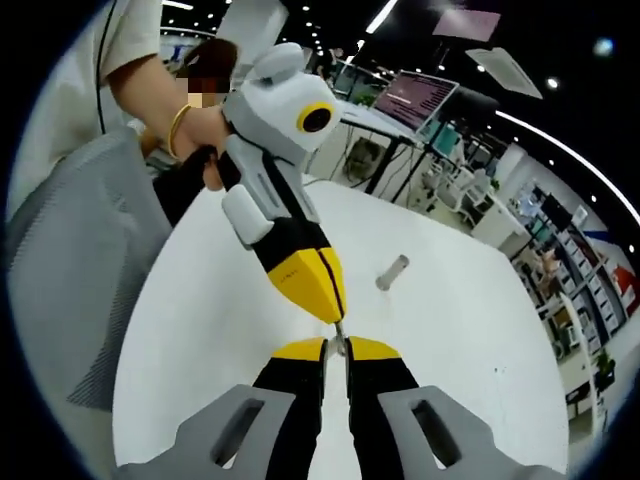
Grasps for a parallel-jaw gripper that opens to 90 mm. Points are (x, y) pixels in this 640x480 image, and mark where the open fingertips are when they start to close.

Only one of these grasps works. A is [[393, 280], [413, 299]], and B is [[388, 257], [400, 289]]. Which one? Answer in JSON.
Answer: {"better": "B", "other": "finger_hits_object"}

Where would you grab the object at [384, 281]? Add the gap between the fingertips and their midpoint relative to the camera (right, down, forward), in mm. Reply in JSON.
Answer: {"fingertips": [[383, 263], [403, 280]], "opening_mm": 41, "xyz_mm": [96, 42, 312]}

